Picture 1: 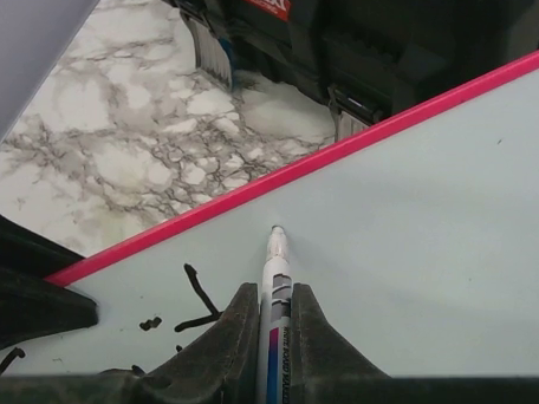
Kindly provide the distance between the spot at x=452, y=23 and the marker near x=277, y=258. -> 17.6 centimetres
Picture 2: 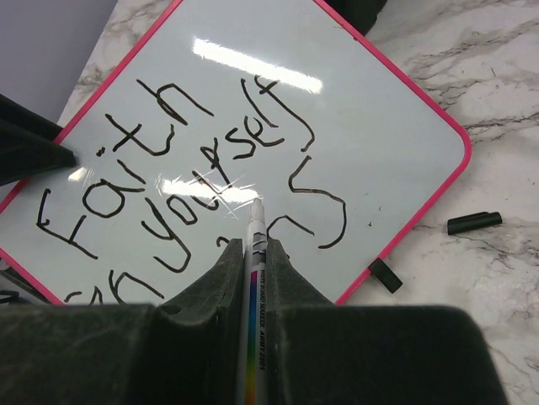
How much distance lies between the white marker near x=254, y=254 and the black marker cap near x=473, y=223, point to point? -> 22.4 centimetres
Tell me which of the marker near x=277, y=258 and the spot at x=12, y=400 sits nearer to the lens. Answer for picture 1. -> The spot at x=12, y=400
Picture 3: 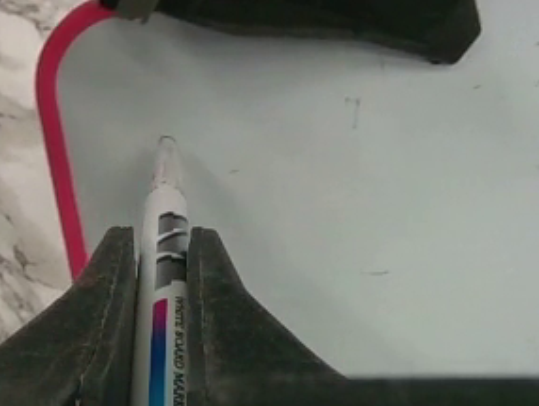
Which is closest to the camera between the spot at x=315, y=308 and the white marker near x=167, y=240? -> The white marker near x=167, y=240
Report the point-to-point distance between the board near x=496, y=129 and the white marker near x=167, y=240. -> 10.4 centimetres
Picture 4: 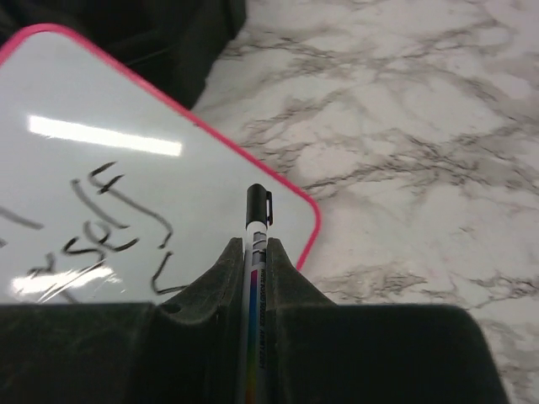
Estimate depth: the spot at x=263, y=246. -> 14.6 centimetres
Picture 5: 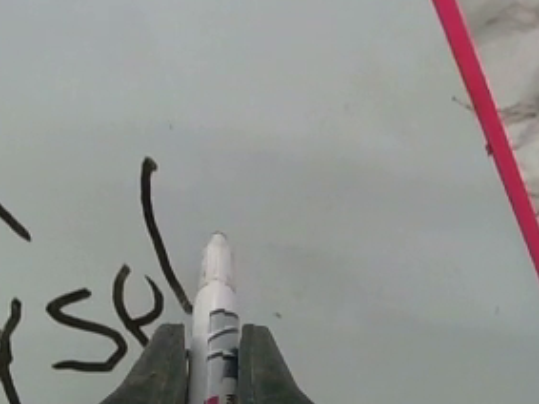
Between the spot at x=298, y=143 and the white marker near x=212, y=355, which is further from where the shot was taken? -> The spot at x=298, y=143
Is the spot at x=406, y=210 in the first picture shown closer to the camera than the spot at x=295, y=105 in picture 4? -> Yes
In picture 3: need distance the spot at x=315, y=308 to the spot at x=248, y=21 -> 9.5 centimetres
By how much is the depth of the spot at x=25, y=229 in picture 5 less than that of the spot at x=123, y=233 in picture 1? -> 29.1 centimetres
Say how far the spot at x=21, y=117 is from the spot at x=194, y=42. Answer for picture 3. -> 28.4 centimetres
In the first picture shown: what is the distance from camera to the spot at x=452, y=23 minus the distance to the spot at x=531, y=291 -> 4.7 centimetres
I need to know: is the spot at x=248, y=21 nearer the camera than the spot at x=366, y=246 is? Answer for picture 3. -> Yes
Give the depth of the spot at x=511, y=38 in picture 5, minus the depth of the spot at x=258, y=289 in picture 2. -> 27.6 centimetres
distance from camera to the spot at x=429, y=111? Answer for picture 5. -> 21.7 centimetres
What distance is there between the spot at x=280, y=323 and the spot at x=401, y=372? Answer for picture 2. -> 1.5 centimetres
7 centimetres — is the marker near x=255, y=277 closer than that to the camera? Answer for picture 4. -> No
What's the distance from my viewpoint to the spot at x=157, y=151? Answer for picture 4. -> 26.1 centimetres
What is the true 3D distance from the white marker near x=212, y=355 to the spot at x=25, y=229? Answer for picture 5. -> 8.7 centimetres
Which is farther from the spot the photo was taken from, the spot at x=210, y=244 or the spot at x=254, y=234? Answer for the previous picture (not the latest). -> The spot at x=210, y=244
